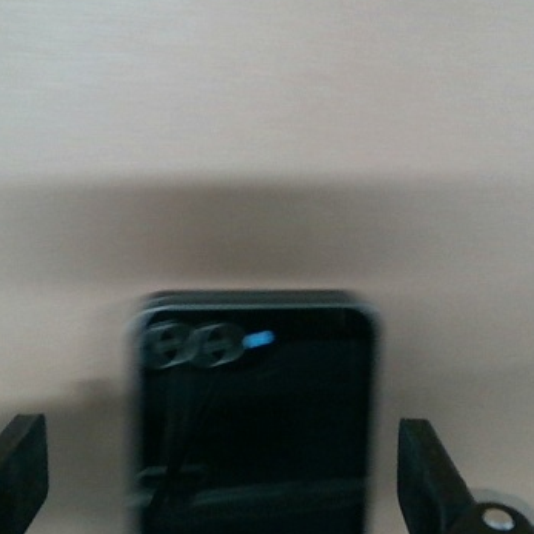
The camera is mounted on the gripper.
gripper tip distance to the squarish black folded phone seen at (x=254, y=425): 8 mm
